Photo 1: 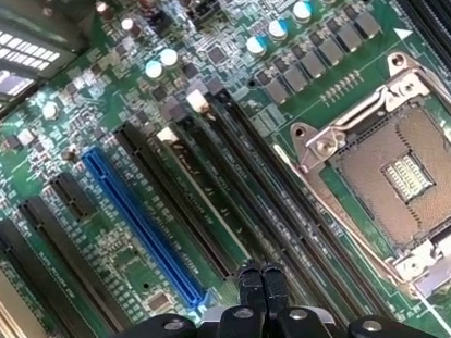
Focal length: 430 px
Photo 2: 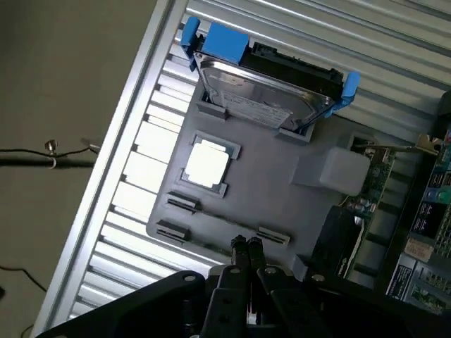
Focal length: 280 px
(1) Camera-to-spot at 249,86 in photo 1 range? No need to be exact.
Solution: 20 cm
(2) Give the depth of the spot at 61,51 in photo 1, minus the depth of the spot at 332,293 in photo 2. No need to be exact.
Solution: 10 cm
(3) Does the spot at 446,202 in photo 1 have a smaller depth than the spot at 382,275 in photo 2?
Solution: Yes
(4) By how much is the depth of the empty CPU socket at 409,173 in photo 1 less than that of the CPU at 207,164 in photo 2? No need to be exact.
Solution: 12 cm
